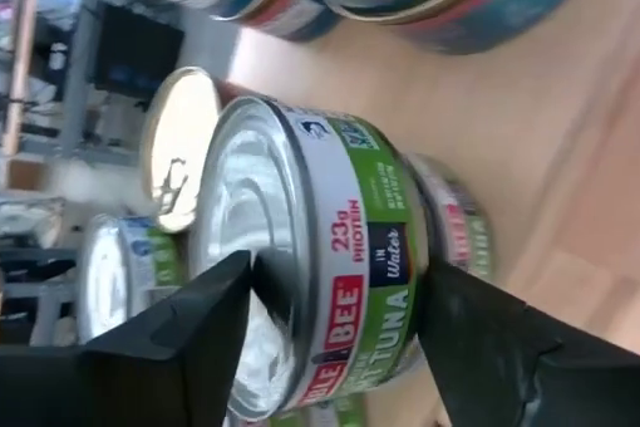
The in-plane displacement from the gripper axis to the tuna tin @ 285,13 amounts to 13 millimeters left and 73 millimeters up.
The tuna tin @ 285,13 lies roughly 122 millimeters from the fingertips.
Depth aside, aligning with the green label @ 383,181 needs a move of 12 millimeters right and 28 millimeters up.
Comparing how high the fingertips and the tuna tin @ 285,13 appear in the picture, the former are lower.
